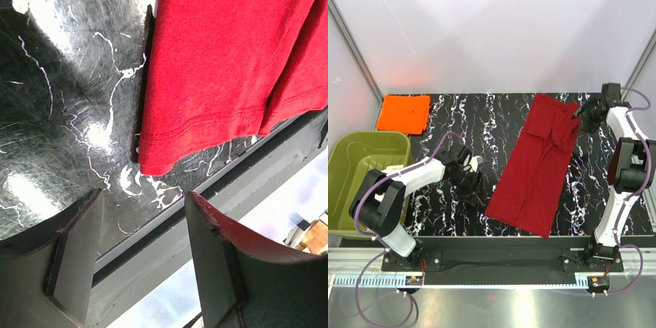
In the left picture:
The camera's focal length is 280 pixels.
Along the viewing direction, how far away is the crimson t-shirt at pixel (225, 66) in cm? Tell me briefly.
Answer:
Maybe 17.5cm.
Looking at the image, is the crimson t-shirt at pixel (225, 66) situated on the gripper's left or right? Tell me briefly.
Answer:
Going by the photo, right.
